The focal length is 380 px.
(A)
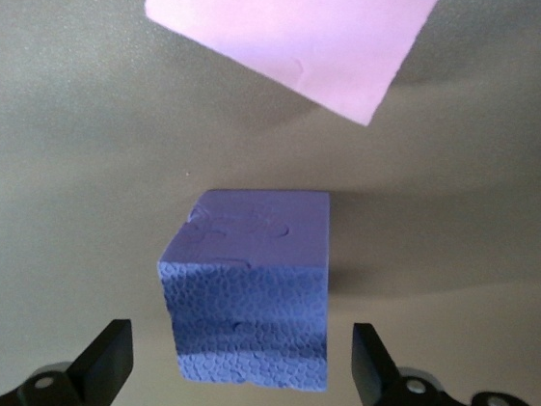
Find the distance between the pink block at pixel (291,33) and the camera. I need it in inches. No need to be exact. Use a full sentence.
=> Relative to the camera, the pink block at pixel (291,33) sits at a depth of 3 inches.
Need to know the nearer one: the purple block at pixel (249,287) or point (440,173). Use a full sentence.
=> Checking the purple block at pixel (249,287) against point (440,173), the one with less depth is the purple block at pixel (249,287).
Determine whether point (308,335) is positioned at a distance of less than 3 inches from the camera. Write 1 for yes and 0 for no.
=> 0
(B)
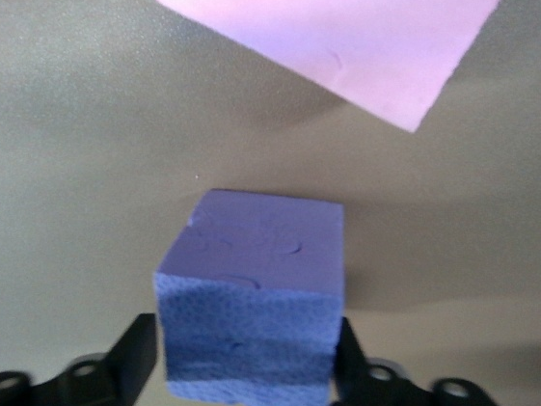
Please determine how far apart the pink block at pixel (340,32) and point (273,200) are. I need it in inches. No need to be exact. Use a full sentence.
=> The pink block at pixel (340,32) and point (273,200) sit about 4 inches from each other.
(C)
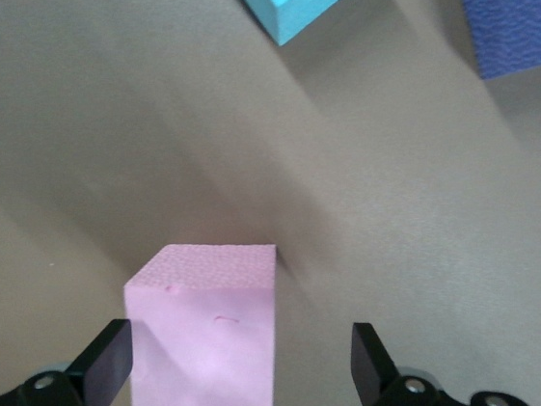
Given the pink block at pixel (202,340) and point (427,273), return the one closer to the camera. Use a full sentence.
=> In the comparison between the pink block at pixel (202,340) and point (427,273), the closer to the camera is the pink block at pixel (202,340).
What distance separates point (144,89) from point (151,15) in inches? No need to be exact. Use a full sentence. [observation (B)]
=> Measured point to point, point (144,89) and point (151,15) are 1 inch apart.
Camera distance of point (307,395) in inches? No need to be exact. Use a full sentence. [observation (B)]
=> The estimated depth of point (307,395) from the camera is 5 inches.
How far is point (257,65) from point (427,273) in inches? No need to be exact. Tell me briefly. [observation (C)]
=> The distance from point (257,65) to point (427,273) is 6 inches.
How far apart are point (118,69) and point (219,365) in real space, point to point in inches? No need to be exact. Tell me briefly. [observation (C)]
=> Point (118,69) and point (219,365) sit about 6 inches from each other.
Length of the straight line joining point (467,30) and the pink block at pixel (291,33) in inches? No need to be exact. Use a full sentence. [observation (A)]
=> Measured point to point, point (467,30) and the pink block at pixel (291,33) are 3 inches apart.
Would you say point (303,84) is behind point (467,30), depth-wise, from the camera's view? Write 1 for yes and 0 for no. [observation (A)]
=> 0
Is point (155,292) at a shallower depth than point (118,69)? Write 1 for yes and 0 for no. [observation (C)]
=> 1
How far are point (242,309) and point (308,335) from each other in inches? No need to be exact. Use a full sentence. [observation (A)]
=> The segment joining point (242,309) and point (308,335) has a length of 1 inch.
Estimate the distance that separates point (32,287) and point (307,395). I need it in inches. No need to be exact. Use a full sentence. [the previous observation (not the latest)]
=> The actual distance between point (32,287) and point (307,395) is close to 7 inches.
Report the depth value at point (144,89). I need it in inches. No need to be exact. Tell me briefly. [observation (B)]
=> The camera is separated from point (144,89) by 6 inches.
